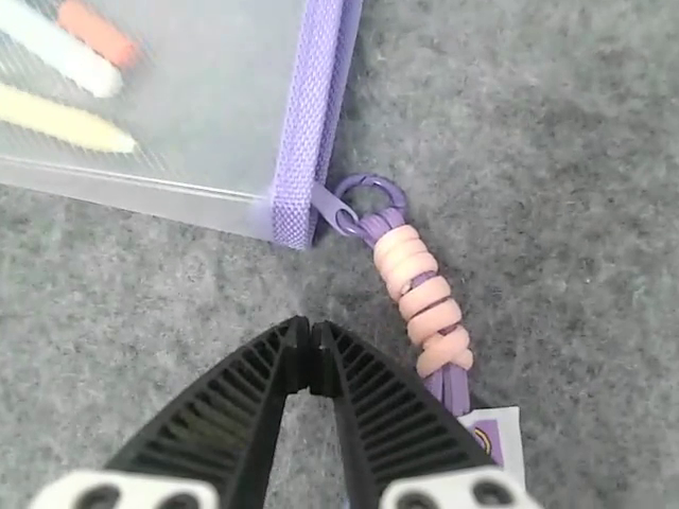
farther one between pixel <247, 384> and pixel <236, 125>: pixel <236, 125>
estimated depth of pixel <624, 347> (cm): 13.4
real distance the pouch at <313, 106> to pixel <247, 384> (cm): 7.0
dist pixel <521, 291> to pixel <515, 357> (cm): 1.9
